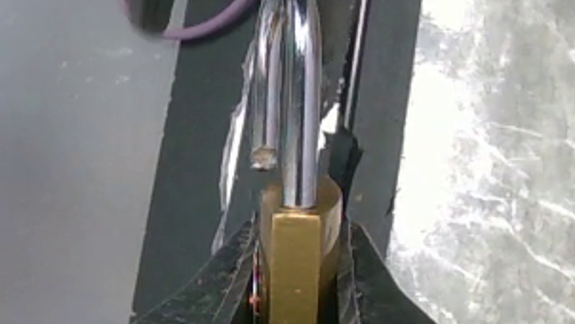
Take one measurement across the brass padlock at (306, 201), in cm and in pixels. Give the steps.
True size ≈ 1.2 cm
Edges: (262, 202), (342, 201)
Size in the image = √((342 - 262)² + (202 - 201)²) = 80 px
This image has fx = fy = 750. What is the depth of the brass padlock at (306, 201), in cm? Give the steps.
Depth = focal length · true size / size in the image = 750 · 1.2 / 80 = 11.2 cm
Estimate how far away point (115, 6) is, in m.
0.529
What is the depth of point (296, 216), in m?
0.103
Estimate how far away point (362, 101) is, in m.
0.462
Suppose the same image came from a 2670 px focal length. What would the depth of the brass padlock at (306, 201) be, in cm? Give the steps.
Depth = focal length · true size / size in the image = 2670 · 1.2 / 80 = 40.0 cm
